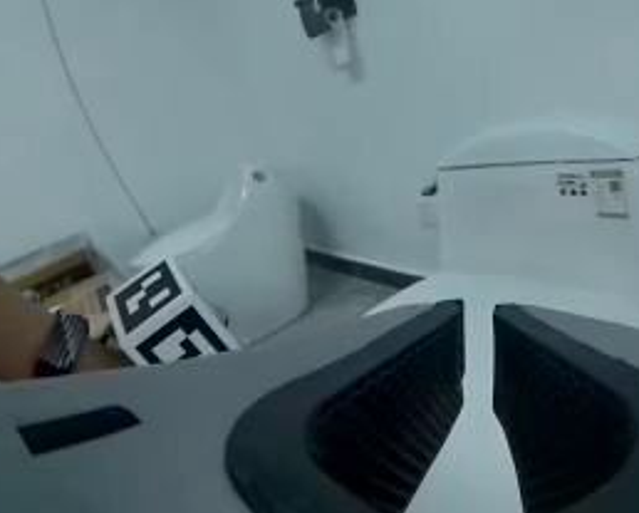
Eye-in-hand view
[request] From where this photo was taken, how far away is the toilet at pixel (551, 204) in m? Roughly is fine.
[reply] 0.47 m
[request] Depth check: is point (501, 70) in front of point (323, 167) from the camera's point of view?
[reply] yes
[request] Under 2 m from the camera, point (432, 73)?
[reply] yes
[request] How far are point (310, 65) and the toilet at pixel (551, 204) from each other in m? Roughly is fine.
[reply] 1.06 m
[request] closest to cam between point (523, 177) and point (310, 65)?
[reply] point (523, 177)
